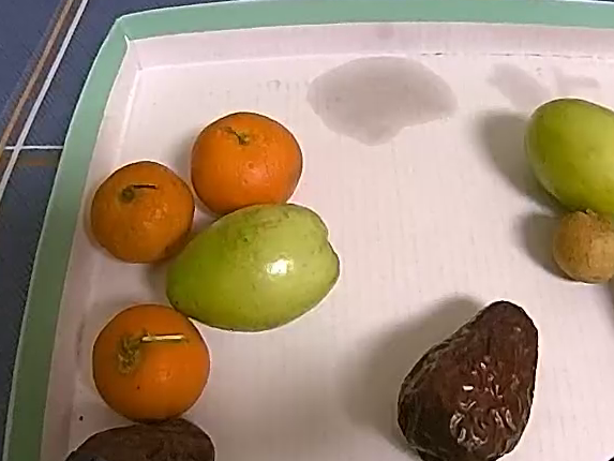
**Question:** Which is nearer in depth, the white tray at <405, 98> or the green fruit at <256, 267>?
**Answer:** green fruit

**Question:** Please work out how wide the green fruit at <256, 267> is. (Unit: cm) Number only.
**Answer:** 3.6

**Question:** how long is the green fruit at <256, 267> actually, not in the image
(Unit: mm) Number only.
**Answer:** 51

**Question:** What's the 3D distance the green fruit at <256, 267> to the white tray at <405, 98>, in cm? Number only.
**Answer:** 11.8

